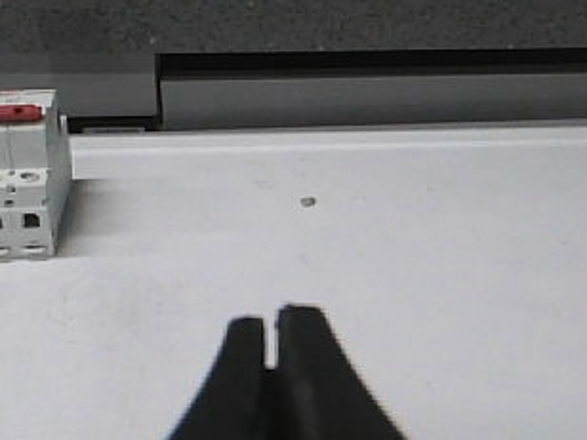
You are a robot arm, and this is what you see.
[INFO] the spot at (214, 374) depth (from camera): 9.8 cm
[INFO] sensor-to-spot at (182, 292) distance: 44.3 cm
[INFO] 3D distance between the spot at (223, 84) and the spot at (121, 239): 14.3 cm
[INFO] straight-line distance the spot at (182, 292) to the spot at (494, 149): 23.0 cm
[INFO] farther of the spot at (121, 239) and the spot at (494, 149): the spot at (494, 149)
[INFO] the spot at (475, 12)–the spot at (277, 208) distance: 16.5 cm
